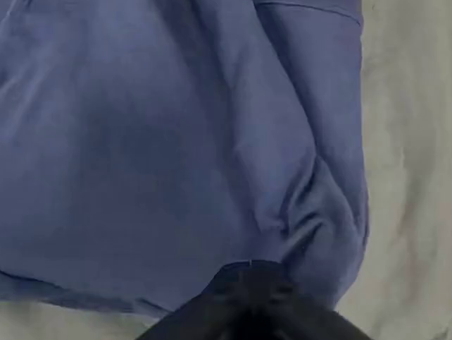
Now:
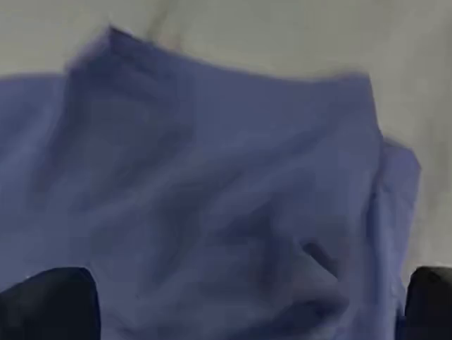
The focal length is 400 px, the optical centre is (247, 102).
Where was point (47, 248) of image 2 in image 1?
[19, 184]
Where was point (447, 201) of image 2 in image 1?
[421, 40]
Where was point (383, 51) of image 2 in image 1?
out of view
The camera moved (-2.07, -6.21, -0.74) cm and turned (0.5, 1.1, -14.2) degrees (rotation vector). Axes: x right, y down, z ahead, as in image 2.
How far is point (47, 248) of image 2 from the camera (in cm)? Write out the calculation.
Same point in image 1: (19, 184)
Lens distortion: too large to triangulate
Depth by eye: about 18.1 cm
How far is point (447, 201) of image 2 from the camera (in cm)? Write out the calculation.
Same point in image 1: (421, 40)
Lens distortion: too large to triangulate
Depth by eye: about 20.0 cm
